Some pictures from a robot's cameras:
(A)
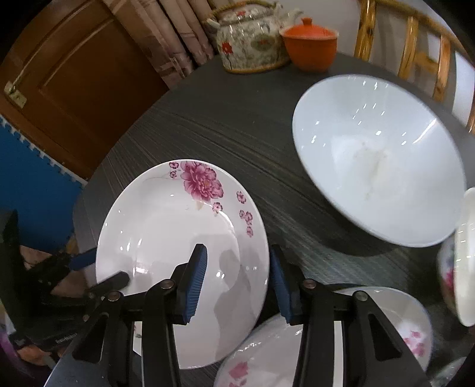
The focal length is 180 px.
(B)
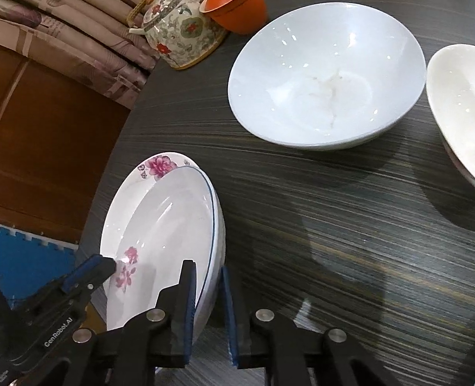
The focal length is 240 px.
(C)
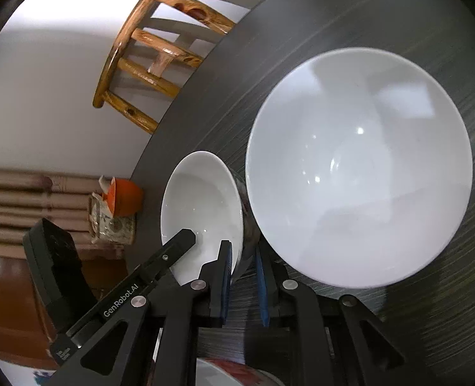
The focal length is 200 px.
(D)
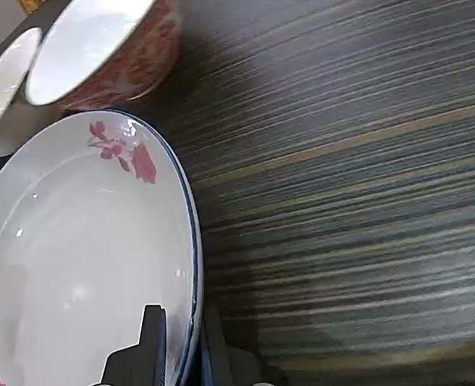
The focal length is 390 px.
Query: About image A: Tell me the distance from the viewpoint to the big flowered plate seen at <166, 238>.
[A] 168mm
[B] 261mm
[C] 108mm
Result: A
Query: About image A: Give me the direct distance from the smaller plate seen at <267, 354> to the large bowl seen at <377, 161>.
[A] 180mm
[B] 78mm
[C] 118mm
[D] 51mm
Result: A
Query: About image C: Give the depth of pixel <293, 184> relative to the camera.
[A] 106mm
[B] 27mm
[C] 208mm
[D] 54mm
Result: A
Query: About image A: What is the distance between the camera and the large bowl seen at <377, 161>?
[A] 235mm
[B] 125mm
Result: B
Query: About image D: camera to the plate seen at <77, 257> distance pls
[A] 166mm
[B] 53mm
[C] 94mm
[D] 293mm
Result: A
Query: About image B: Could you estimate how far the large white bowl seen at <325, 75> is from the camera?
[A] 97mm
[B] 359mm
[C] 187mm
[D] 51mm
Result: C
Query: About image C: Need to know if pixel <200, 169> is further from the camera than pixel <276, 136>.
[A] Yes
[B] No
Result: A
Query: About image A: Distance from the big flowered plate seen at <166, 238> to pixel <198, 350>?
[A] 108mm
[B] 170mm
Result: A
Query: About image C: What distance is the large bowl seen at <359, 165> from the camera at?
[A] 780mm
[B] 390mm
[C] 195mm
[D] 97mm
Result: D
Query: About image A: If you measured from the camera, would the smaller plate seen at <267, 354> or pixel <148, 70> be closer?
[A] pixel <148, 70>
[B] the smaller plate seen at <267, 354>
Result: B
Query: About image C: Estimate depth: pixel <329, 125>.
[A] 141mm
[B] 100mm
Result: B
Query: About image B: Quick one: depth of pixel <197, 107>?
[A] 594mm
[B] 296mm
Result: B
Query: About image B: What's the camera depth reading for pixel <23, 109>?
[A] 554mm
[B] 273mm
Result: A
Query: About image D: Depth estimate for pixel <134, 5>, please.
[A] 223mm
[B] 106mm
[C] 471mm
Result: A
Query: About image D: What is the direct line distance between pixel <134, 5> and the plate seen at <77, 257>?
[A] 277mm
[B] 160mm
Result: B
